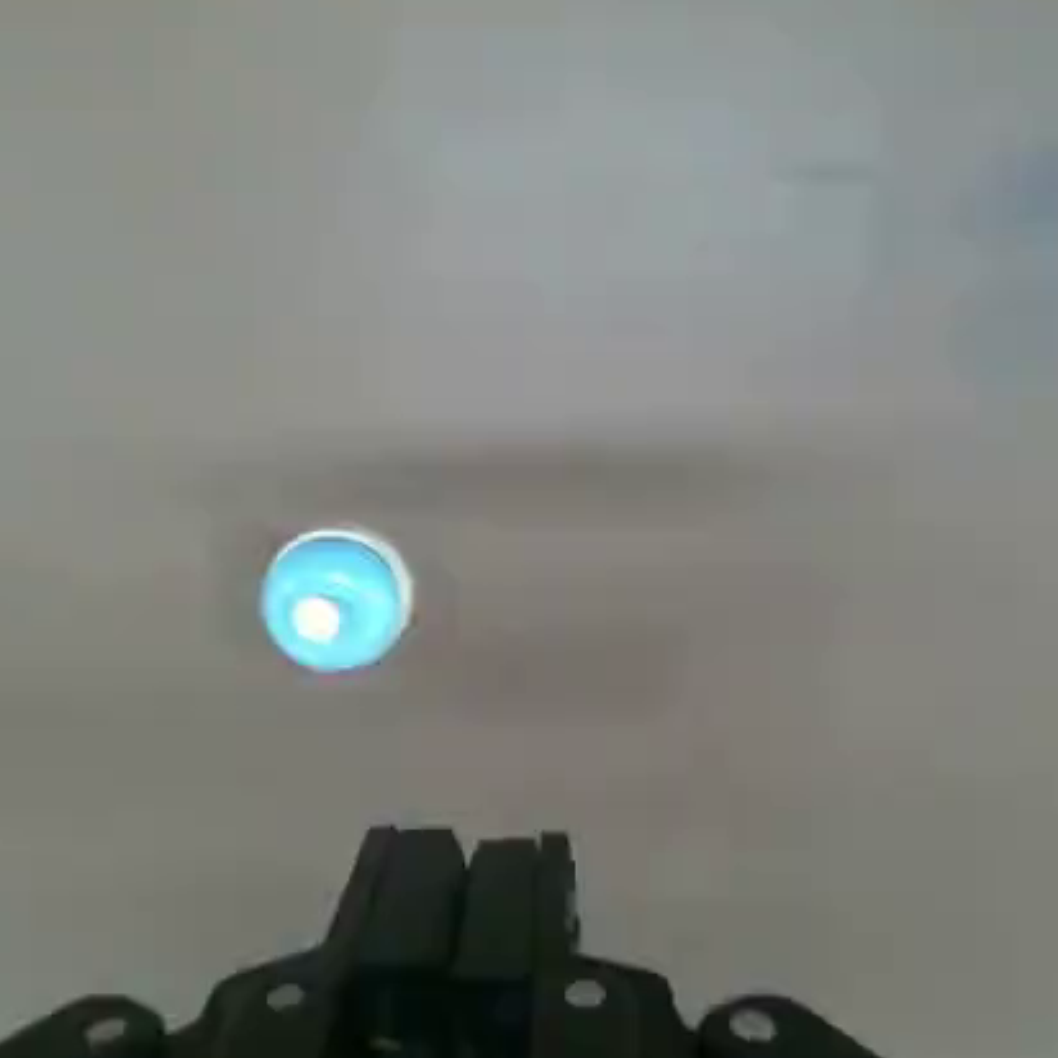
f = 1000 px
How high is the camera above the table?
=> 42.4 centimeters
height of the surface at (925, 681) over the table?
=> 0.0 centimeters
